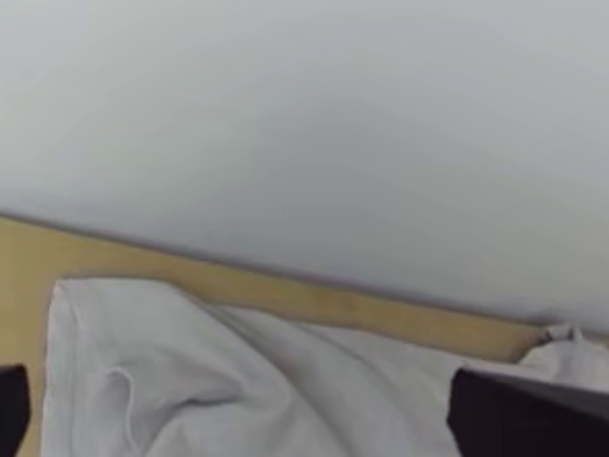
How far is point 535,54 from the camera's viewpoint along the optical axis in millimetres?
498

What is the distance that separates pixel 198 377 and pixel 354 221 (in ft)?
0.64

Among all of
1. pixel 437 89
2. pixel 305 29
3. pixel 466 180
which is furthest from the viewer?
pixel 466 180

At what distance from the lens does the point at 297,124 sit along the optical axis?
50.2 cm

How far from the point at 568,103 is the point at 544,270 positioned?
0.22m

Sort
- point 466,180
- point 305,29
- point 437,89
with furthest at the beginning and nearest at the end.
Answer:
1. point 466,180
2. point 437,89
3. point 305,29

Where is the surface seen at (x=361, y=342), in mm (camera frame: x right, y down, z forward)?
(47, 94, 580)

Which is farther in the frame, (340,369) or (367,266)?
(367,266)

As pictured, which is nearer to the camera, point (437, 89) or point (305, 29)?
point (305, 29)

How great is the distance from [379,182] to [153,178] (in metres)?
0.18

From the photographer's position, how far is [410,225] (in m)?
0.61

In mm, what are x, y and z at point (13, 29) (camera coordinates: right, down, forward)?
(-175, -121, 394)

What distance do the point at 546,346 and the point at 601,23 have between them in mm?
337

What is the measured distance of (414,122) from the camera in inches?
20.64

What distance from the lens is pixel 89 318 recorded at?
460mm

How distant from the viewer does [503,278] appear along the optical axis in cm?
70.0

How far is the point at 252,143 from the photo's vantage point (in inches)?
19.86

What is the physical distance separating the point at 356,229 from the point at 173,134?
188mm

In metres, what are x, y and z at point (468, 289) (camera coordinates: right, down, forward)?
(0.163, 0.061, 0.697)

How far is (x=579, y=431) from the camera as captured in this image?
0.07 meters

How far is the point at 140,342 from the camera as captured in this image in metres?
0.47

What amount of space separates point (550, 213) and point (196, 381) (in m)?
0.36
